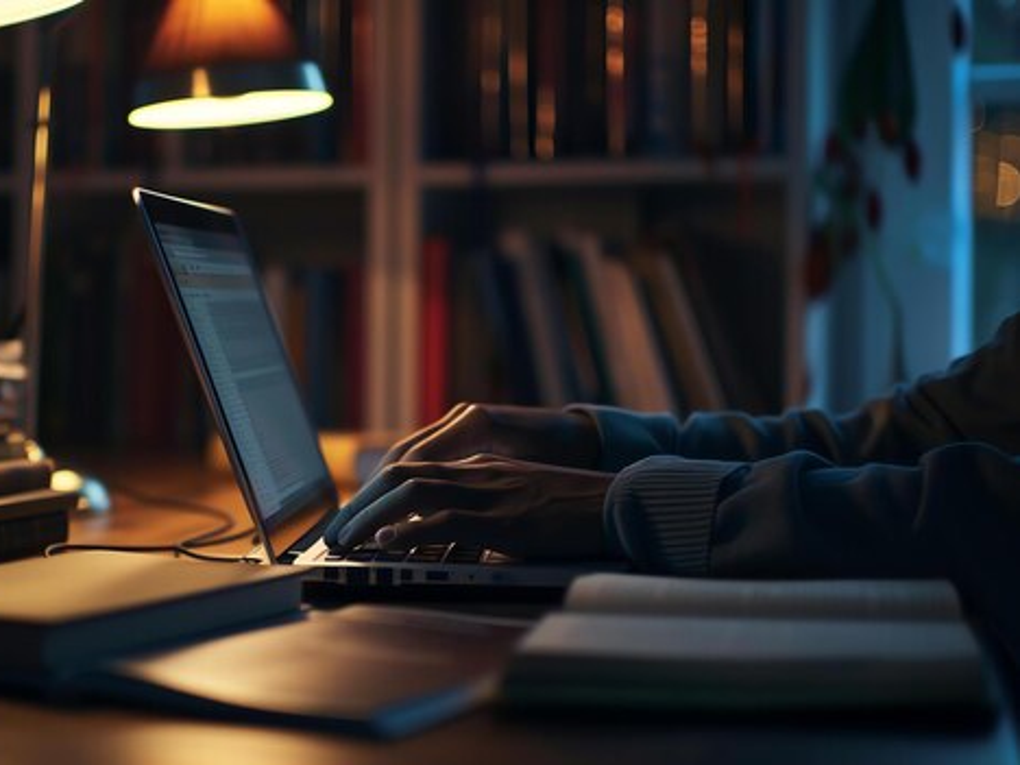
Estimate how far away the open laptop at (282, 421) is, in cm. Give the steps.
Opposite edges: (135, 190), (546, 591)
Physical span ≈ 41.5 cm
Span in pixels = sqrt((546 - 135)^2 + (591 - 190)^2) = 574 px
Focal length ≈ 1680 px
Distance from the camera = focal length * physical span / span in pixels = 1680 * 41.5 / 574 = 121.5 cm
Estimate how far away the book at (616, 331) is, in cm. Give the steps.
Opposite edges: (587, 232), (649, 411)
Physical span ≈ 27.1 cm
Span in pixels = sqrt((649 - 587)^2 + (411 - 232)^2) = 189 px
Distance from the camera = focal length * physical span / span in pixels = 1680 * 27.1 / 189 = 240.9 cm
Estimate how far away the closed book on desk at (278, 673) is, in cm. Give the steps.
Opposite edges: (96, 670), (494, 692)
Physical span ≈ 17.8 cm
Span in pixels = sqrt((494 - 96)^2 + (692 - 670)^2) = 399 px
Distance from the camera = focal length * physical span / span in pixels = 1680 * 17.8 / 399 = 74.9 cm
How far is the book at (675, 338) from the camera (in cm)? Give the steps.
Opposite edges: (648, 248), (708, 408)
Physical span ≈ 24.5 cm
Span in pixels = sqrt((708 - 648)^2 + (408 - 248)^2) = 171 px
Distance from the camera = focal length * physical span / span in pixels = 1680 * 24.5 / 171 = 240.7 cm
